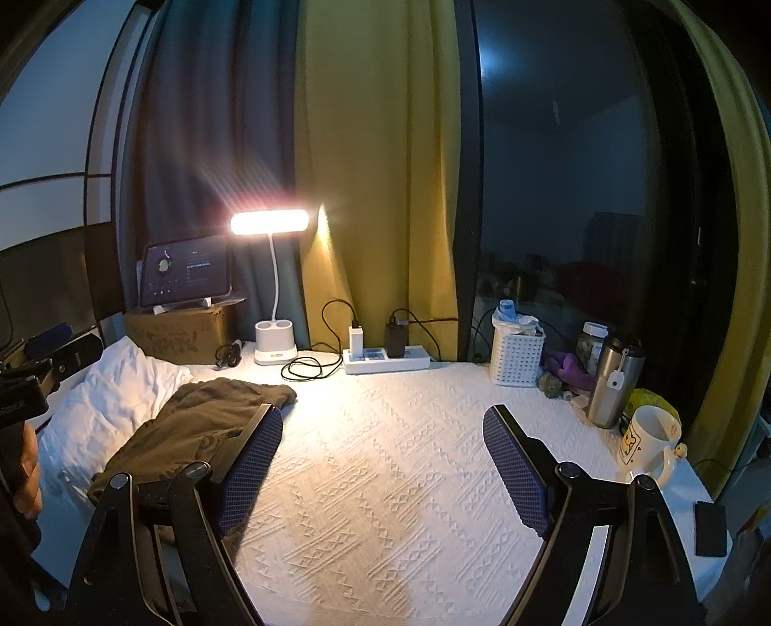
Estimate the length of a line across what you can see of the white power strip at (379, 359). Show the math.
Actual size ~ 18.9 cm
Edge pixels: (343, 362), (430, 357)
Size in the image = sqrt((430 - 343)**2 + (362 - 357)**2) = 87 px
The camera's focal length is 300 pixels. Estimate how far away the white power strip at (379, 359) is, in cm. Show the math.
Distance from the camera = focal length * actual size / size in the image = 300 * 18.9 / 87 = 65.2 cm
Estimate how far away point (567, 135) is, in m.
0.53
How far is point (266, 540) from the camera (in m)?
0.25
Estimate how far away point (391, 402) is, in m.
0.53
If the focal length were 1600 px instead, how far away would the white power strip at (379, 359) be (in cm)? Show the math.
Distance from the camera = focal length * actual size / size in the image = 1600 * 18.9 / 87 = 347.6 cm
